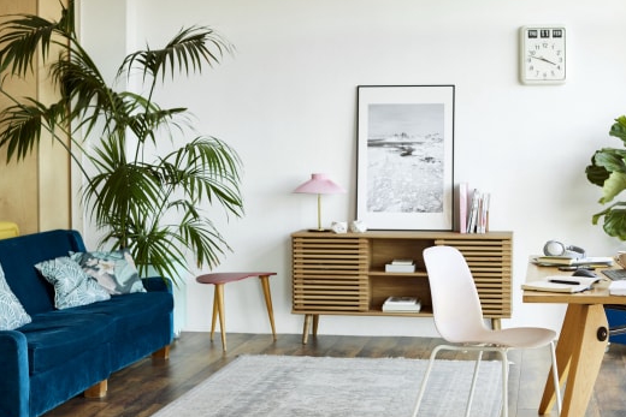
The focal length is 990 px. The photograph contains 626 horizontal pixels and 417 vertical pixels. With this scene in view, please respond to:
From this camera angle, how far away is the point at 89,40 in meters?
7.34

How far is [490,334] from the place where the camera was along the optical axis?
4421mm

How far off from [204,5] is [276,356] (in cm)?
271

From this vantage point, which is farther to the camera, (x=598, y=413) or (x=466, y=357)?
(x=466, y=357)

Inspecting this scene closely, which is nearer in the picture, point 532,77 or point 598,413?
point 598,413

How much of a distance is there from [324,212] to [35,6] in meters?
2.47

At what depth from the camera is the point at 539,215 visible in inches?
271

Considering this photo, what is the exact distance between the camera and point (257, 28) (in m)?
7.30

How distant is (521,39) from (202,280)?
278 centimetres

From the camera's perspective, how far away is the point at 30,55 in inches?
239

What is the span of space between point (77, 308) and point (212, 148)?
139 cm

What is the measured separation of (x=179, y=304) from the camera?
23.9 feet

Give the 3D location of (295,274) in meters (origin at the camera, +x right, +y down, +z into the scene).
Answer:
(-0.12, 0.46, 6.93)

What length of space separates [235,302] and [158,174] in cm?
142

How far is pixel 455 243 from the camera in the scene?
22.0ft

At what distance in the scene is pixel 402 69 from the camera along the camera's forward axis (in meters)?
7.07

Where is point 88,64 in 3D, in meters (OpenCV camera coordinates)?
(-1.47, -0.95, 6.55)

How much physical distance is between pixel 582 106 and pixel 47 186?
3.76m

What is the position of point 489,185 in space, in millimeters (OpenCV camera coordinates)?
(1249, -162, 6971)

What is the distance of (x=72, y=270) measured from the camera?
5.96 metres
